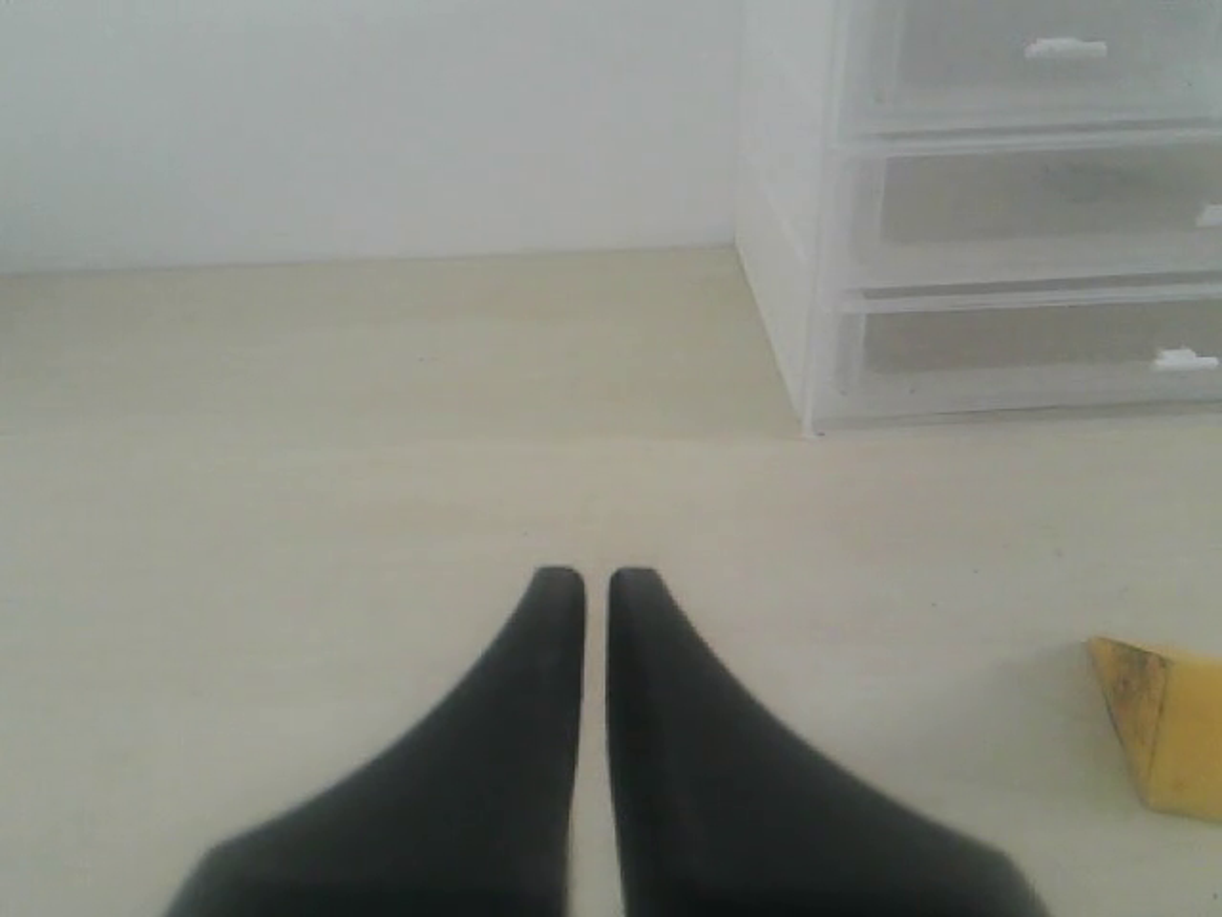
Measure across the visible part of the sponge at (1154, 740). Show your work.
Physical span: about 5.0 cm
Opposite edges: (1154, 650), (1154, 809)
Span in the image = 809 - 650 = 159 px
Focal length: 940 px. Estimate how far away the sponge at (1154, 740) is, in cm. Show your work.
Depth = focal length * physical span / span in the image = 940 * 5.0 / 159 = 29.6 cm
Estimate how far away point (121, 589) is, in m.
0.415
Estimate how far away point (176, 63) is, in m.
0.618
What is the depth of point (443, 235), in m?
0.686
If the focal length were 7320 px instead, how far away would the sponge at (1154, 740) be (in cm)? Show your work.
Depth = focal length * physical span / span in the image = 7320 * 5.0 / 159 = 230.2 cm
